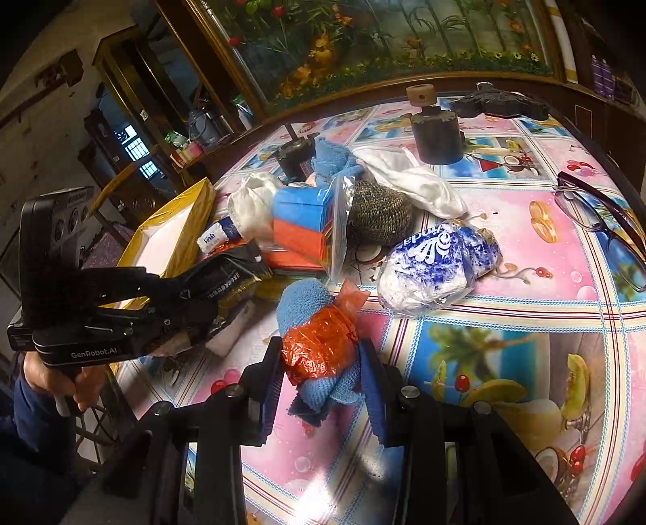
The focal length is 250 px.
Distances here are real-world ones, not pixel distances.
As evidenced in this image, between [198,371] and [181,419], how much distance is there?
0.463 feet

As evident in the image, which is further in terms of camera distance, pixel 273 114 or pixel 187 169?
pixel 187 169

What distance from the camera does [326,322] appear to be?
0.113 meters

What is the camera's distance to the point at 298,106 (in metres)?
1.229

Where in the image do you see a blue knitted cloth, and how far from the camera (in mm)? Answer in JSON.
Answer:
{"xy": [301, 303], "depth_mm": 122}

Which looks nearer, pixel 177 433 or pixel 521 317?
pixel 177 433

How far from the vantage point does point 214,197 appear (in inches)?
18.26

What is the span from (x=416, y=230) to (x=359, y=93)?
4.141 ft

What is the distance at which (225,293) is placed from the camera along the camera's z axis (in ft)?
0.564

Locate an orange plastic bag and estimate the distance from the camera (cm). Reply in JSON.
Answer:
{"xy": [319, 347], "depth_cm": 10.4}

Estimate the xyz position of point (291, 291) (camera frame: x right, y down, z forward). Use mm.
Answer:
(-15, 7, 133)

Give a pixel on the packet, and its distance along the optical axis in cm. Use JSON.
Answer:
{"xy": [230, 279], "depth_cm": 17.1}

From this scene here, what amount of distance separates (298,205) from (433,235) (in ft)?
0.319

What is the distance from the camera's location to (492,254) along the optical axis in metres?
0.131

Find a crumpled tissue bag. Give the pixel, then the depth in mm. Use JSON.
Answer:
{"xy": [435, 267], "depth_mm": 134}

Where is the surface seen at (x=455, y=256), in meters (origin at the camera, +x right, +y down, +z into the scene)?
(0.080, -0.013, 0.130)

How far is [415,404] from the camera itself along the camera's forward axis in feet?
0.226

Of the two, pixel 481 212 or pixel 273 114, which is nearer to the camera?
pixel 481 212

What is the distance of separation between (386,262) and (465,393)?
94mm

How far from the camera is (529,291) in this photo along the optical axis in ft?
0.381

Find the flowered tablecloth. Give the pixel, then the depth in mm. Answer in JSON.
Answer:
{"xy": [504, 364], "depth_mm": 101}

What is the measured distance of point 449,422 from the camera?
0.062 metres
